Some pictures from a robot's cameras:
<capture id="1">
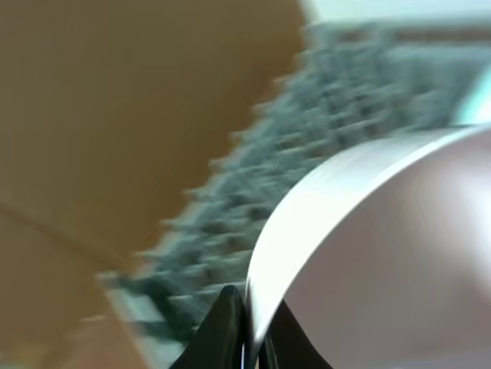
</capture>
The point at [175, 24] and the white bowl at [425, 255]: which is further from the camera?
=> point at [175, 24]
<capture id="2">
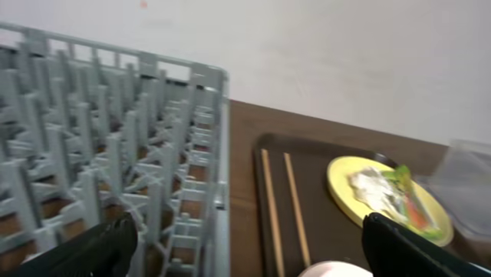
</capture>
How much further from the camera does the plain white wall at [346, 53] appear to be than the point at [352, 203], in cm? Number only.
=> 18.1
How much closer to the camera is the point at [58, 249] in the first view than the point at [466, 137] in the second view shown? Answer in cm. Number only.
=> 16.9
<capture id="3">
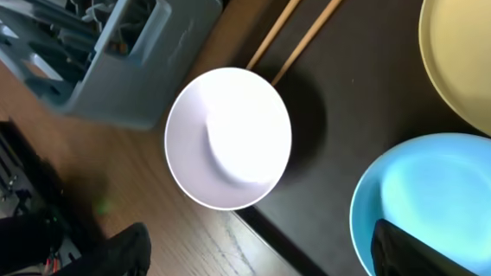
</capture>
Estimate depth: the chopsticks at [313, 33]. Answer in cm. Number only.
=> 25.8
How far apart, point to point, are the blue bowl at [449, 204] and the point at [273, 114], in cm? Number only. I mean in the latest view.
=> 15.5
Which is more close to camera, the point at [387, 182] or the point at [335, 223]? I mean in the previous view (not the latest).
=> point at [335, 223]
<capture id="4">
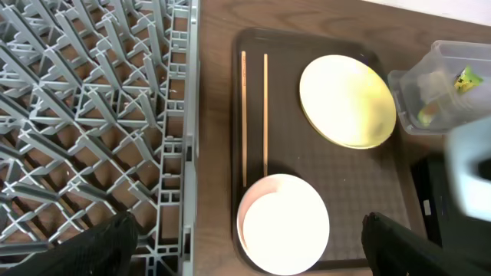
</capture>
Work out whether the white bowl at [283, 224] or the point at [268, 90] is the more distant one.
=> point at [268, 90]
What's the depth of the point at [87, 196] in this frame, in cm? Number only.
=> 29.3
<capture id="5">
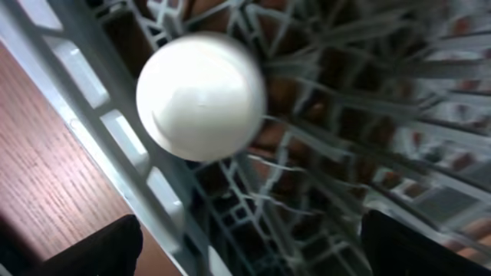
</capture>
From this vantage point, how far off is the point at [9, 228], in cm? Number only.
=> 20.7
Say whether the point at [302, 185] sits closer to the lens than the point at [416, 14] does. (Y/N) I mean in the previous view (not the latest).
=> Y
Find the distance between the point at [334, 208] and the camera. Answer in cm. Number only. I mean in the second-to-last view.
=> 37.4
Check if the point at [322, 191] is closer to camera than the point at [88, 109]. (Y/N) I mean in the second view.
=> N
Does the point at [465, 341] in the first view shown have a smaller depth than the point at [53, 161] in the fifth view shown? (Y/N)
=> Y
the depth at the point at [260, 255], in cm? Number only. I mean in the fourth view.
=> 32.4
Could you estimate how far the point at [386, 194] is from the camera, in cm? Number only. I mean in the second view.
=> 37.5
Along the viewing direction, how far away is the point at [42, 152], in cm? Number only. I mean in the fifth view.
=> 19.9
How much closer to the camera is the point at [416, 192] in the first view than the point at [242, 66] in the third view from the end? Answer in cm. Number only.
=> 16.6
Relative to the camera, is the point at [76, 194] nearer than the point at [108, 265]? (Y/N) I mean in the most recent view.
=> N
